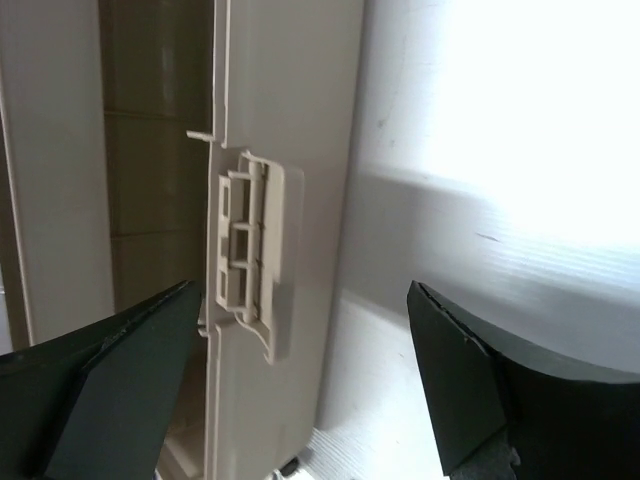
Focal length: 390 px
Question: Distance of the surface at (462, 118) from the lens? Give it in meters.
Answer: 0.207

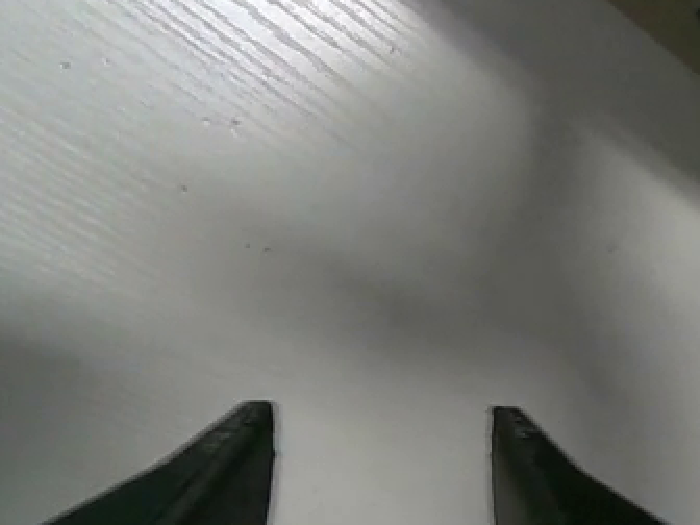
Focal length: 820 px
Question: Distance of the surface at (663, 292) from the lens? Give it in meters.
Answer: 0.341

